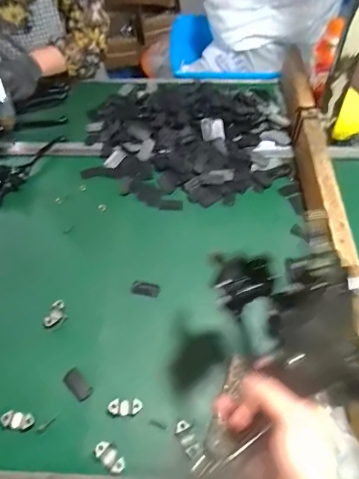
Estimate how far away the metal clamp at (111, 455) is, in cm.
50.1
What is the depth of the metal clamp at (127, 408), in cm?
53.3
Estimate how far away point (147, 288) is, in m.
0.648
